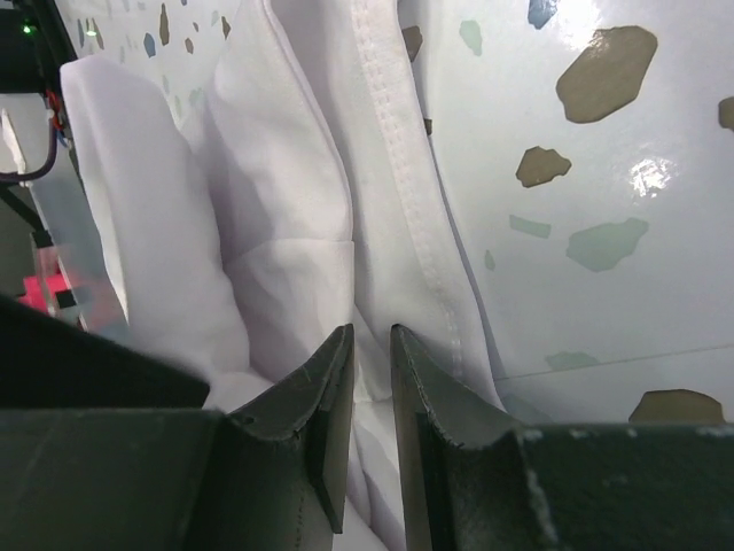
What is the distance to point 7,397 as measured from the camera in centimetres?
11.2

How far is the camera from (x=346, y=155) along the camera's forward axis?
14.2 cm

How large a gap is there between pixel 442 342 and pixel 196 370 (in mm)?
84

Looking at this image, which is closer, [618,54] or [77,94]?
[618,54]

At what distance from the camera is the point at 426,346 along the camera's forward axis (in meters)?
0.140

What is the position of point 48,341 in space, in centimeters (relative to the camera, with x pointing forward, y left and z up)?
(11.8, 8.6, -1.6)

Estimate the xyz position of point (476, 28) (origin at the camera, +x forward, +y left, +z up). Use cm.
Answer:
(10.0, -2.2, 5.7)

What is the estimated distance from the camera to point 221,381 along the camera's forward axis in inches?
6.23

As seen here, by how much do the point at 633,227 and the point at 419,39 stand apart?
6.8cm

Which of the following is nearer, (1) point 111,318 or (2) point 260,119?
(2) point 260,119

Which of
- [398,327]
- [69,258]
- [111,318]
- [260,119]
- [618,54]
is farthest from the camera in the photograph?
[69,258]

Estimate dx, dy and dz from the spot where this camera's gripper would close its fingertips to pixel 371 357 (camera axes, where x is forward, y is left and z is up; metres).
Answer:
(0.015, 0.000, -0.009)

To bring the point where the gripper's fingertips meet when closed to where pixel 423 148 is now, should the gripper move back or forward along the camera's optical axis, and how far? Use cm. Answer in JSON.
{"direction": "back", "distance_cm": 3.1}

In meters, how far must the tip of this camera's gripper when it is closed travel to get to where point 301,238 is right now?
0.045

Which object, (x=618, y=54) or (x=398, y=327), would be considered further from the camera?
(x=398, y=327)

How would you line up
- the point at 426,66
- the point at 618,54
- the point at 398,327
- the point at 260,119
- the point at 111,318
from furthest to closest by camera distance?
1. the point at 111,318
2. the point at 260,119
3. the point at 398,327
4. the point at 426,66
5. the point at 618,54

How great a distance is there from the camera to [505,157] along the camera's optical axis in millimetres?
104

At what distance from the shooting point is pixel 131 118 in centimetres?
15.4

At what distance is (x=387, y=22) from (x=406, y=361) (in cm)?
8.6

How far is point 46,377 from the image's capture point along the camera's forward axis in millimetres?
117

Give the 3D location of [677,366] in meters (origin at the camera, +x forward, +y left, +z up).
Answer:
(0.089, -0.060, -0.017)

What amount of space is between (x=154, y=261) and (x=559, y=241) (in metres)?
0.129

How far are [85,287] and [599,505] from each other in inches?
28.13

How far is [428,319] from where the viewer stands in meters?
0.137

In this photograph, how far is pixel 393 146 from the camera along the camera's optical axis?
125 mm

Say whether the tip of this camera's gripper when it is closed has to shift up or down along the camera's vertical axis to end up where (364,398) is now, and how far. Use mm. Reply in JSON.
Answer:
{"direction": "down", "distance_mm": 27}

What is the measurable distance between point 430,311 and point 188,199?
0.331 feet
